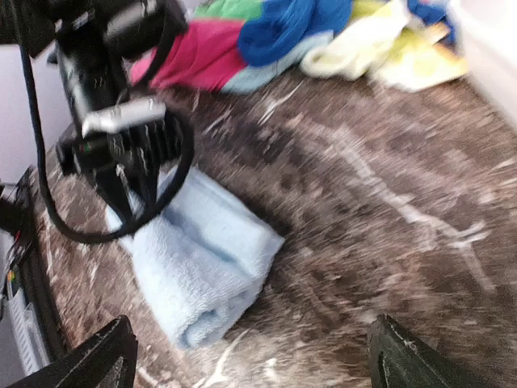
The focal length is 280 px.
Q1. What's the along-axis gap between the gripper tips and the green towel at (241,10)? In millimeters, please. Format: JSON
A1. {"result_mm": 377}

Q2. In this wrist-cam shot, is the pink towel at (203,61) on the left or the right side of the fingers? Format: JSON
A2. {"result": "left"}

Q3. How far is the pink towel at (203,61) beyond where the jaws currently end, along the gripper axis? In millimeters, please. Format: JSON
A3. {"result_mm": 294}

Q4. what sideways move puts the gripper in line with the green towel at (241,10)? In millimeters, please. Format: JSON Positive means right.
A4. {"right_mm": -17}

